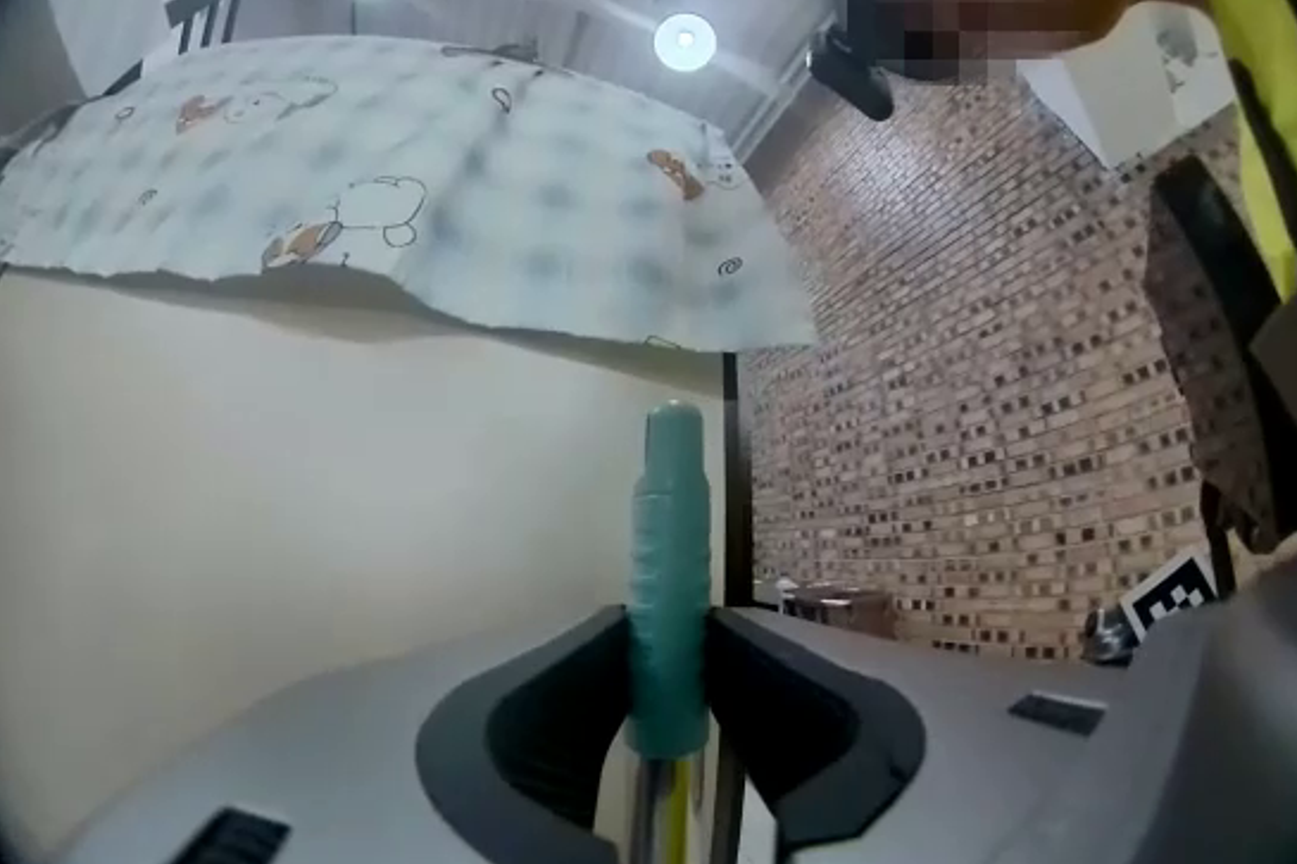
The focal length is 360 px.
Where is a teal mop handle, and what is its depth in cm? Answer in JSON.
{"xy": [667, 558], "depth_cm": 9.4}
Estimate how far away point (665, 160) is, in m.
0.326
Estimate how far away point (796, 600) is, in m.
1.468
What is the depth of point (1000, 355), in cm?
123.2
